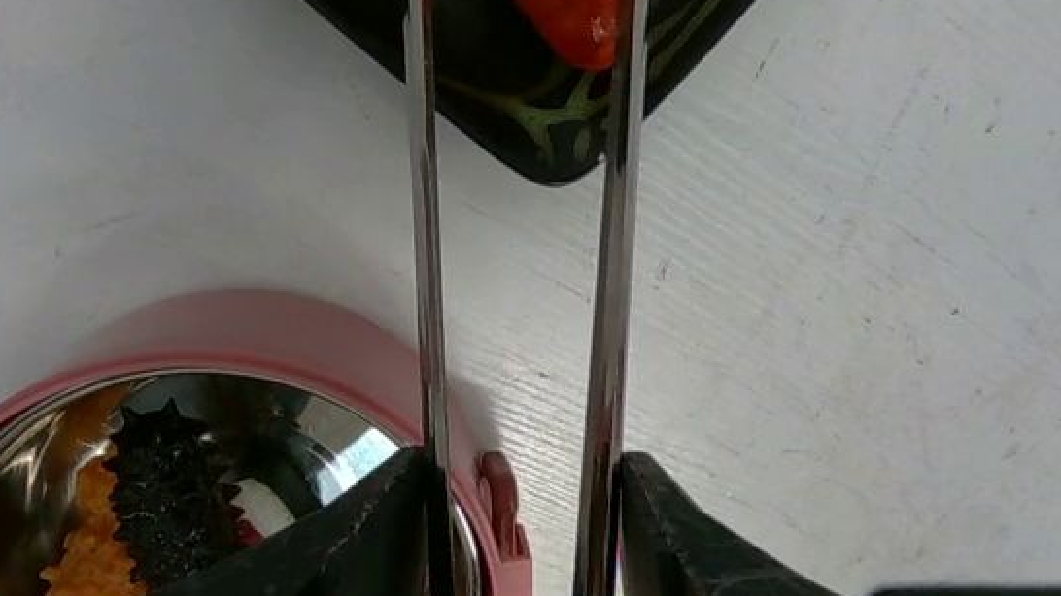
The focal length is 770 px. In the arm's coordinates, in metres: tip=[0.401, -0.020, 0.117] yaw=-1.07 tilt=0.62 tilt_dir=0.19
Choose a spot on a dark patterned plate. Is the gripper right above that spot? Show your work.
Dark patterned plate: at (533, 111)
Where the gripper would land: (468, 340)
Gap right in the image: about 0.017 m
Gap up in the image: about 0.069 m
Image right, in the arm's axes = (cos(yaw), sin(yaw)) = (cos(-1.07), sin(-1.07)) = (0.480, -0.877)
Image up, in the arm's axes = (-sin(yaw), cos(yaw)) = (0.877, 0.480)
Move = gap right * image right + gap up * image up = 0.017 * (0.480, -0.877) + 0.069 * (0.877, 0.480) = (0.069, 0.018) m
Goal = tip + move = (0.401, -0.020) + (0.069, 0.018) = (0.470, -0.002) m
Distance to move = sqrt(0.069^2 + 0.018^2) = 0.071 m
Lined up (within 0.02 m)? 0.071 >= 0.02, so no
